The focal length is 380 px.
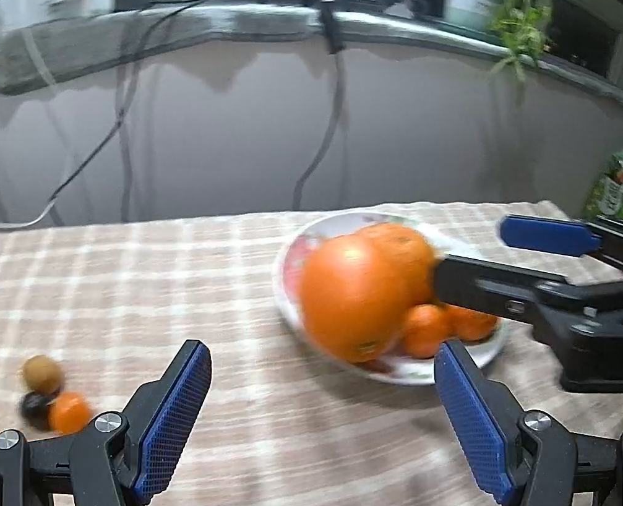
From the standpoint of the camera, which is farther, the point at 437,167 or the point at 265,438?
the point at 437,167

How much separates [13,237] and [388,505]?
40.4 cm

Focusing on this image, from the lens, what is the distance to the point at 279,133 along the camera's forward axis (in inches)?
19.48

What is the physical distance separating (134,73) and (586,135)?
0.824 metres

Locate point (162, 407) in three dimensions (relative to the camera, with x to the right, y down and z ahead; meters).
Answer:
(-0.037, 0.038, 0.083)

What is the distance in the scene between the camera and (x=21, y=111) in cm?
36.8

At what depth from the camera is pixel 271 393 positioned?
0.231 m

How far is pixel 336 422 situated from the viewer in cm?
21.8

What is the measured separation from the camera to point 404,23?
1.444 feet

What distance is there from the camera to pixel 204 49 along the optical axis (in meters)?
0.398

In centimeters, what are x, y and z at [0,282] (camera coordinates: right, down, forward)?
(-28.2, 2.8, 25.9)

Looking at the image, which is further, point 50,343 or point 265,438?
point 50,343

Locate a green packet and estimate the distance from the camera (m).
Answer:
(616, 187), 0.652 m

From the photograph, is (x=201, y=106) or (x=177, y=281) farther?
(x=201, y=106)

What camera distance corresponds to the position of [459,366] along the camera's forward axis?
3.72 inches

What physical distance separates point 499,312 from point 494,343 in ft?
0.461

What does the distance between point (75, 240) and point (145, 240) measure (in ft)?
0.242

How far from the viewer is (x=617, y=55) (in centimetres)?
128.3
